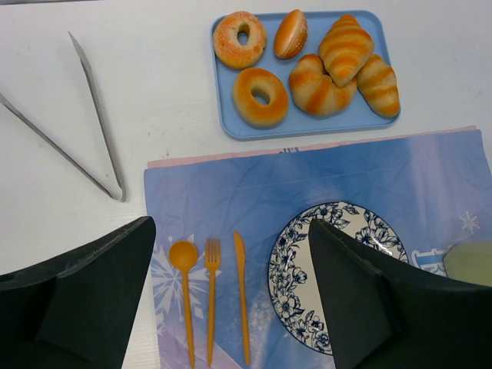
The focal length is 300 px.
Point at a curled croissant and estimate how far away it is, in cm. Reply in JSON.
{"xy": [377, 78], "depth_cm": 48.5}
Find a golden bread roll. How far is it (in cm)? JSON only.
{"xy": [346, 48], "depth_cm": 45.0}
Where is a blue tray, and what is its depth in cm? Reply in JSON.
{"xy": [357, 117], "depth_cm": 50.5}
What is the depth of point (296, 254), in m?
0.449
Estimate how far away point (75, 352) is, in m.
0.082
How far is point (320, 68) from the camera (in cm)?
47.5
